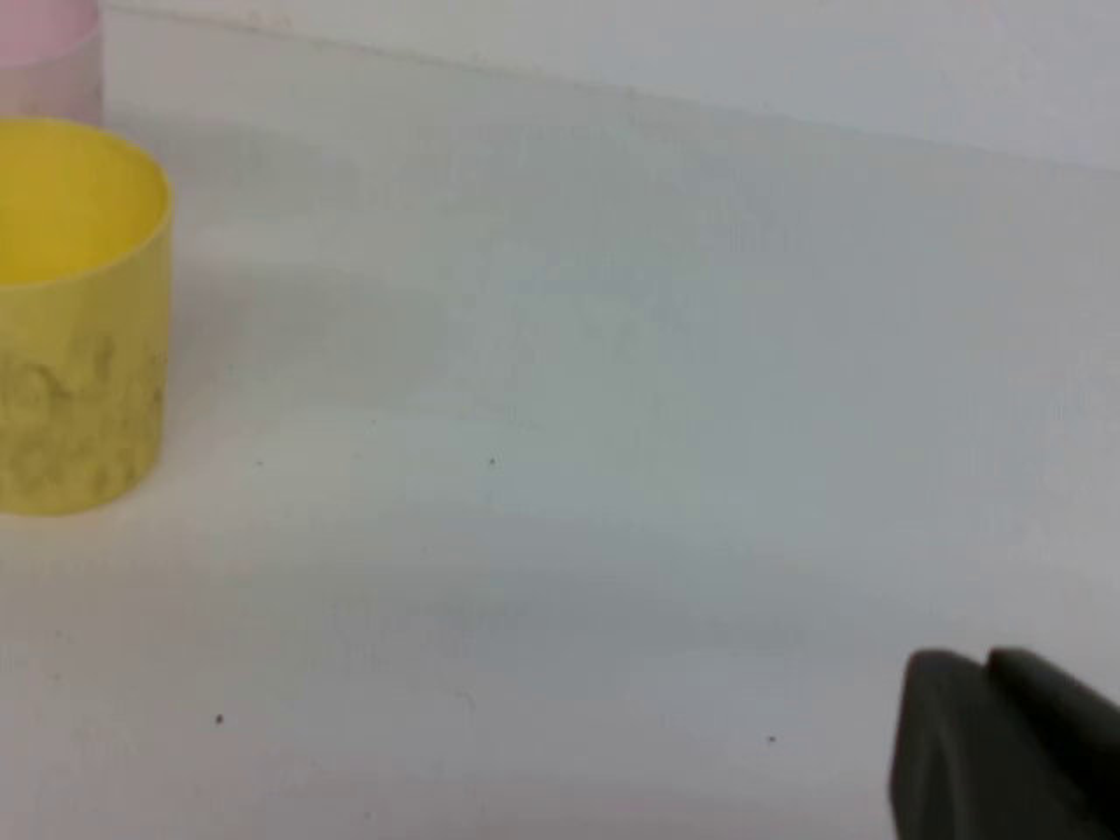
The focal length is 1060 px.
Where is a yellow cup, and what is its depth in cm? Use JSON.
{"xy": [76, 315], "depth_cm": 24.2}
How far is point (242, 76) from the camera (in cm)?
50.3
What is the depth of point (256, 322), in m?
0.372
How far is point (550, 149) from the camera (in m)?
0.503
